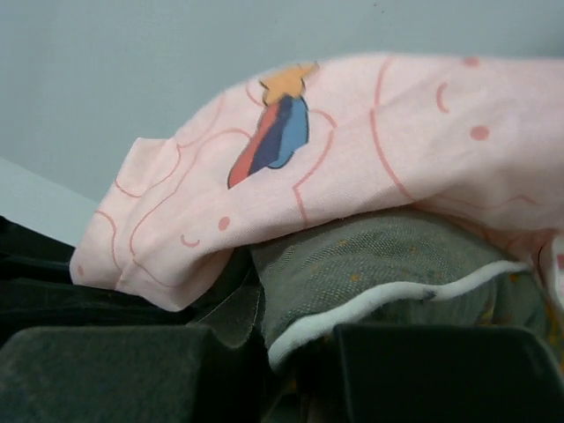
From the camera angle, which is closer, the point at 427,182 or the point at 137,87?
the point at 427,182

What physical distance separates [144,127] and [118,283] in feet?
1.797

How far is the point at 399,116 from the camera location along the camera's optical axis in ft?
0.333

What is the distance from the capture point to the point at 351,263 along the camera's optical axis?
8.6cm

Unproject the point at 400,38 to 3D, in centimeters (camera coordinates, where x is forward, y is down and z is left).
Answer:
(45.8, -23.4, -15.6)

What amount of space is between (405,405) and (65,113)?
0.731 metres

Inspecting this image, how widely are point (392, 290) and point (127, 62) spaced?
56.8 cm

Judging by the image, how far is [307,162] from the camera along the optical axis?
0.340 feet

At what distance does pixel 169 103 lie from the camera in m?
0.574

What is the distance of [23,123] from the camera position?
63.9 cm

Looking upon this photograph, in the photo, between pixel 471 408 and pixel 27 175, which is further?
pixel 27 175

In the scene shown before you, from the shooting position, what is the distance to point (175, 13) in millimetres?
457

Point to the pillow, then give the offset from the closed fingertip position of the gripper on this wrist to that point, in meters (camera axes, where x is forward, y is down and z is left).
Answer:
(388, 256), offset (-0.060, -0.013, -0.029)

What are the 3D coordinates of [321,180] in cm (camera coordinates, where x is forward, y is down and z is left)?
(9.9, -1.0, -1.1)

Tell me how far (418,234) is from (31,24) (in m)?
0.621

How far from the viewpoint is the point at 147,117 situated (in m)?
0.600

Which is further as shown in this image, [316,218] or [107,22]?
[107,22]

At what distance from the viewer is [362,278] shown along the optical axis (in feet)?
0.266
